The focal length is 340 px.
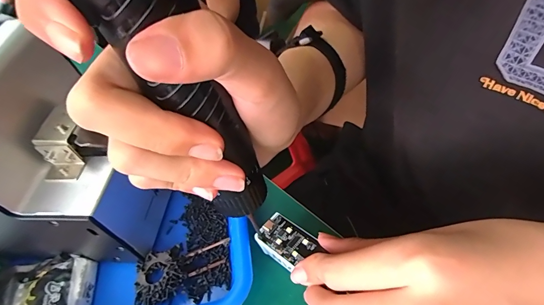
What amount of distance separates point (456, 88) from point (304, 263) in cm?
18.1

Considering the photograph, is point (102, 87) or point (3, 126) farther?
point (3, 126)

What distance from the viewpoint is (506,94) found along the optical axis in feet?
0.788

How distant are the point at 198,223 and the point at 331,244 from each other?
5.05 inches

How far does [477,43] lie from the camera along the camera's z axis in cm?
23.1

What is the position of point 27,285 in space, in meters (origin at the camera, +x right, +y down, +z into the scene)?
(-0.183, 0.101, 0.258)

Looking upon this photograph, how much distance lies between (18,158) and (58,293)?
0.101 m

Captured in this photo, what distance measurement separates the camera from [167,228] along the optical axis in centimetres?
29.5

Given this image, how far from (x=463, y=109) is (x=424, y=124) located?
3.4cm

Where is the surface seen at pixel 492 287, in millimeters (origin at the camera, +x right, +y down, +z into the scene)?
(95, 58, 137)

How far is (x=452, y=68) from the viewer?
0.255 m

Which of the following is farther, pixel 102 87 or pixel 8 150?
pixel 8 150

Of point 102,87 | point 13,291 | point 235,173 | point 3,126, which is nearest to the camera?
point 102,87

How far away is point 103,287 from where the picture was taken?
0.270 meters

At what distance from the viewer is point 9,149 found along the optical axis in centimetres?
23.3

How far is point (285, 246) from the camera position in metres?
0.231

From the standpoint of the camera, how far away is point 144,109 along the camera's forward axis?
138 millimetres

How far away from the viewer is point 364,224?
0.427 meters

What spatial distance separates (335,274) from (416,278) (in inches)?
1.68

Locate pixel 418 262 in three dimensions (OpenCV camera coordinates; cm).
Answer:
(6.4, 4.8, 14.1)

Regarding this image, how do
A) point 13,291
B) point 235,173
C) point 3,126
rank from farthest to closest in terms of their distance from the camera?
point 13,291 > point 3,126 > point 235,173

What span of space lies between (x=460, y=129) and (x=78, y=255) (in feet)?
1.062
